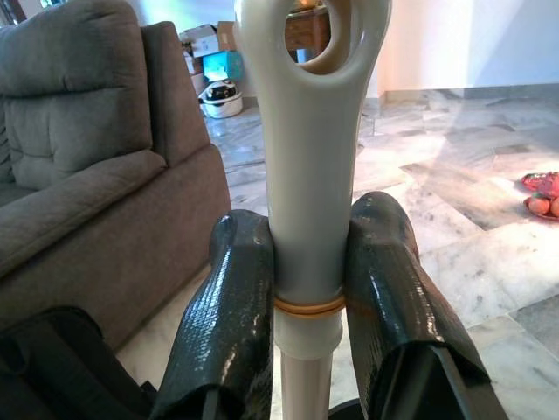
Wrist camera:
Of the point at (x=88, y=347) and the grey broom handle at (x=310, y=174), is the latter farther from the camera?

No.

